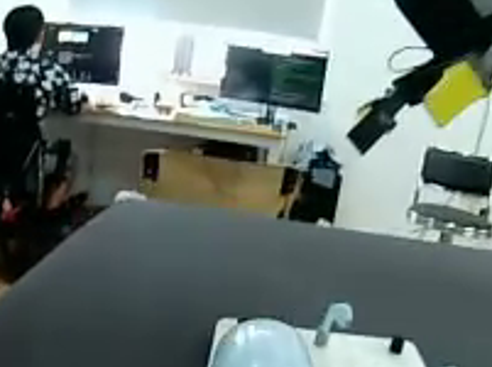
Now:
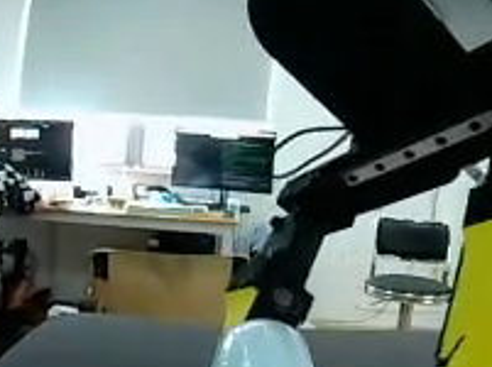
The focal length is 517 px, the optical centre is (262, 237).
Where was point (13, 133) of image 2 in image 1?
[61, 36]
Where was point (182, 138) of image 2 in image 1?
[233, 50]
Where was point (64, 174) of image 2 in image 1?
[111, 79]
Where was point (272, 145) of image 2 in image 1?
[324, 65]
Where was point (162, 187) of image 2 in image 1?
[210, 97]
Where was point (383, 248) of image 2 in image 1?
[428, 177]
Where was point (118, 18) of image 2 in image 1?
out of view
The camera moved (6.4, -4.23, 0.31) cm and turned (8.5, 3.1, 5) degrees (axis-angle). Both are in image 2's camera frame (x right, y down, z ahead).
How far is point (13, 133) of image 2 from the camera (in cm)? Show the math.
Match in image 1: (61, 36)
Lens distortion: too large to triangulate
Estimated depth ≈ 260.7 cm
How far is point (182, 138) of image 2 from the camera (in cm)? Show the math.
Match in image 1: (233, 50)
Lens distortion: too large to triangulate
Estimated depth ≈ 273.2 cm
